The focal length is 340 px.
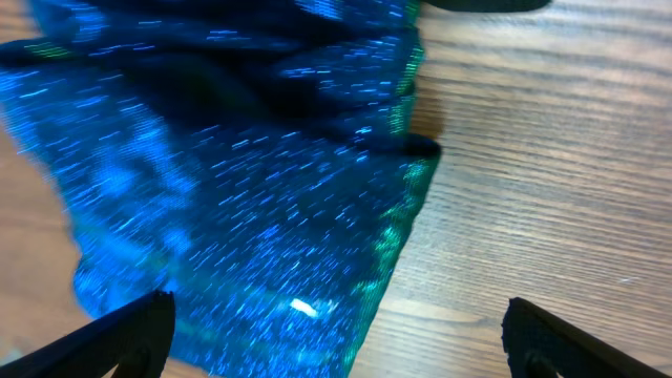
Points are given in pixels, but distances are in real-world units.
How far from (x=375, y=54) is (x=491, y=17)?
41mm

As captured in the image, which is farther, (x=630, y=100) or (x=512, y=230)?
(x=512, y=230)

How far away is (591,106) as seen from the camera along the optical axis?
122 mm

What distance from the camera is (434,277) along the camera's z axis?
0.609 feet

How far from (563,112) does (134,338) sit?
0.152 metres

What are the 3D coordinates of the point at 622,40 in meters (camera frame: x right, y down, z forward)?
(0.092, -0.049, 0.110)

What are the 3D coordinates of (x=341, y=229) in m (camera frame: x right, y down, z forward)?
(0.001, 0.015, 0.133)

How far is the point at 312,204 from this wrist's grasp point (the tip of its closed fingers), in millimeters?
45

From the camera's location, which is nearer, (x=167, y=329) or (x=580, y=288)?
(x=167, y=329)

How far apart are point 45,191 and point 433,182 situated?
0.250 m

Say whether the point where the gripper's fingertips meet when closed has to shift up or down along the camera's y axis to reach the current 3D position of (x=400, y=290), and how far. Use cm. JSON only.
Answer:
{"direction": "down", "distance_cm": 2.4}

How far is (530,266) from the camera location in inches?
6.55

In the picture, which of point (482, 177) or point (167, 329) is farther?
point (482, 177)

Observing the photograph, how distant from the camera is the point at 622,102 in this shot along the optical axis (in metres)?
0.119

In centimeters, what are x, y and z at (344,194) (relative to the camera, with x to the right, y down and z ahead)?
(0.2, 0.2, 12.7)

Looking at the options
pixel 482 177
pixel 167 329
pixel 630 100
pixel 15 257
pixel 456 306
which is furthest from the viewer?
pixel 15 257

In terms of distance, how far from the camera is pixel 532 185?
5.65 inches

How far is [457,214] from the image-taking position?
16.0 cm

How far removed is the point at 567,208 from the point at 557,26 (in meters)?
0.075

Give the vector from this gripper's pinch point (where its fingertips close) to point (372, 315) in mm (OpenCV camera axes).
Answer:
(18, 30, 77)

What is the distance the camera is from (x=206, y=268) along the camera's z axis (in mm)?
150

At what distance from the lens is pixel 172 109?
0.401 feet

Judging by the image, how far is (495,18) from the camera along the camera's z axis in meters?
0.115

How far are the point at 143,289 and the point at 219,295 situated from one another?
4.6cm

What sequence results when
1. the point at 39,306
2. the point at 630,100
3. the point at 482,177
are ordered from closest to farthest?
the point at 630,100 → the point at 482,177 → the point at 39,306

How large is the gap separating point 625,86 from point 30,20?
0.815 ft

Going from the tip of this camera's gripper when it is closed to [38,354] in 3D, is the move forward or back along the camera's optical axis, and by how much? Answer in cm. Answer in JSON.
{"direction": "back", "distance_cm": 3.5}
